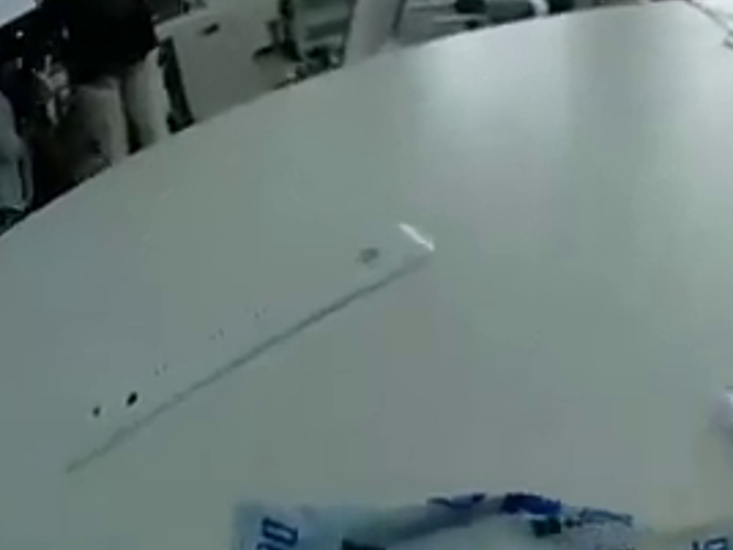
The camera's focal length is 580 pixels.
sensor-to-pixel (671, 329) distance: 28.8 centimeters.
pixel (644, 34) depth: 84.8 centimeters.
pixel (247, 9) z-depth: 281.2 centimeters.
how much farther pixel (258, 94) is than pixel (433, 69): 219.3 centimeters.
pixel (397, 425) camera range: 28.8 centimeters.
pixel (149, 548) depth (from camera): 26.8 centimeters.
